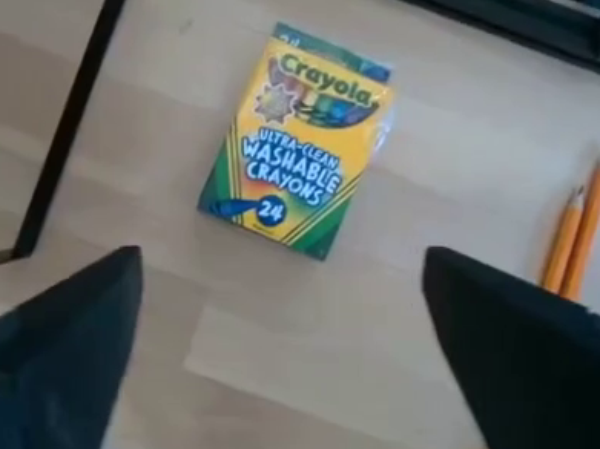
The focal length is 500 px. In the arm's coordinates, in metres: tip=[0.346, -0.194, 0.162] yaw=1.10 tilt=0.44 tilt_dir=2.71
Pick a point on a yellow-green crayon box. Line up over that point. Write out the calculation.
Yellow-green crayon box: pixel (307, 132)
Spot straight below the gripper: (257, 242)
Error right in the image: about 0.026 m
Error up in the image: about 0.058 m
Image right, in the arm's axes = (cos(yaw), sin(yaw)) = (cos(1.10), sin(1.10)) = (0.454, 0.891)
Image up, in the arm's axes = (-sin(yaw), cos(yaw)) = (-0.891, 0.454)
Move = error right * image right + error up * image up = 0.026 * (0.454, 0.891) + 0.058 * (-0.891, 0.454) = (-0.040, 0.049) m
New position = tip + move = (0.346, -0.194) + (-0.040, 0.049) = (0.306, -0.145) m
Distance to move = sqrt((-0.040)^2 + 0.049^2) = 0.063 m
Lined up to begin with (within 0.02 m)? 0.063 >= 0.02, so no
